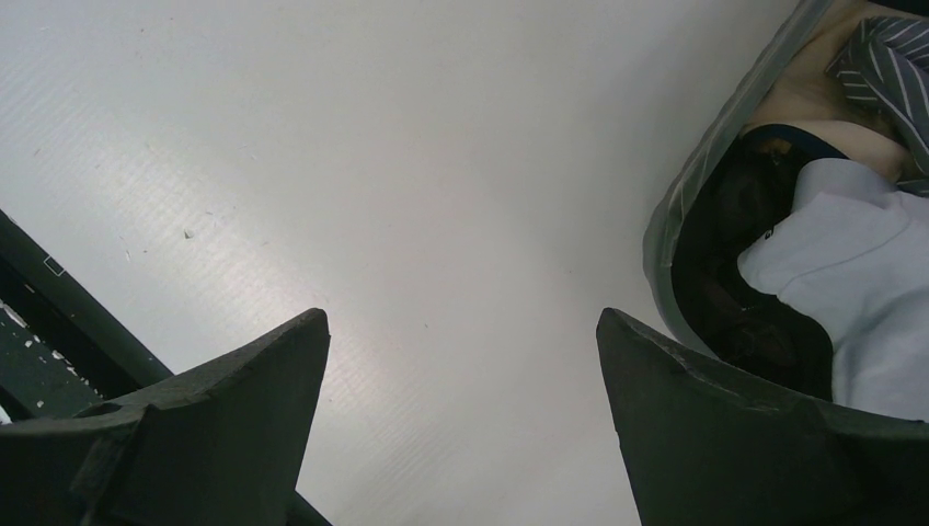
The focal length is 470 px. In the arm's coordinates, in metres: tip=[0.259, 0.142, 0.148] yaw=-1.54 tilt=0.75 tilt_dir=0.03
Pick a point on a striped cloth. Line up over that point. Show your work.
Striped cloth: pixel (879, 68)
Where the gripper would land: (464, 258)
Gap right in the image ≈ 0.202 m
Gap up in the image ≈ 0.101 m
Image right, in the arm's axes = (cos(yaw), sin(yaw)) = (cos(-1.54), sin(-1.54)) = (0.031, -1.000)
Image up, in the arm's axes = (-sin(yaw), cos(yaw)) = (1.000, 0.031)
Move = gap right × image right + gap up × image up = 0.202 × (0.031, -1.000) + 0.101 × (1.000, 0.031) = (0.107, -0.199) m
Goal = tip + move = (0.259, 0.142) + (0.107, -0.199) = (0.366, -0.057) m
Length of the move = √(0.107² + (-0.199)²) = 0.226 m
Lined up to begin with (within 0.02 m)? 0.226 ≥ 0.02, so no
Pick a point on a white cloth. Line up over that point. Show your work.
White cloth: pixel (840, 260)
Where the gripper would land: (464, 258)
Gap right in the image ≈ 0.165 m
Gap up in the image ≈ 0.011 m
Image right, in the arm's axes = (cos(yaw), sin(yaw)) = (cos(-1.54), sin(-1.54)) = (0.031, -1.000)
Image up, in the arm's axes = (-sin(yaw), cos(yaw)) = (1.000, 0.031)
Move = gap right × image right + gap up × image up = 0.165 × (0.031, -1.000) + 0.011 × (1.000, 0.031) = (0.016, -0.165) m
Goal = tip + move = (0.259, 0.142) + (0.016, -0.165) = (0.275, -0.023) m
Length of the move = √(0.016² + (-0.165)²) = 0.166 m
Lined up to begin with (within 0.02 m)? 0.166 ≥ 0.02, so no
